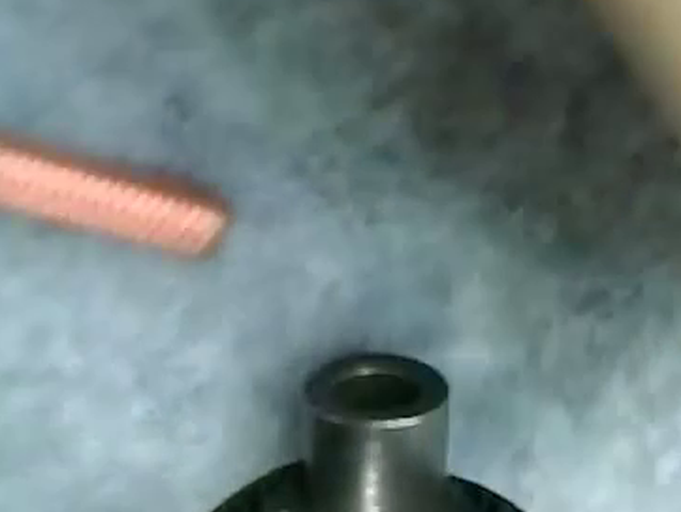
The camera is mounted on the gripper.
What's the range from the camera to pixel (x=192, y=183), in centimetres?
around 11.0 centimeters

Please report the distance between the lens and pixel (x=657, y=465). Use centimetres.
around 11.6 centimeters

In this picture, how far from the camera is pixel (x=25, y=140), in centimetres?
around 11.0 centimeters

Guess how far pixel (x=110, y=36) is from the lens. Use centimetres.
around 10.4 centimeters

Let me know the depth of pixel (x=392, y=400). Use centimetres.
around 11.4 centimeters

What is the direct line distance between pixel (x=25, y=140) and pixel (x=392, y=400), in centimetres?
around 5.6 centimeters

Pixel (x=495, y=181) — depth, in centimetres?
around 10.5 centimeters

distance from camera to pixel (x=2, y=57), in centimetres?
around 10.6 centimeters

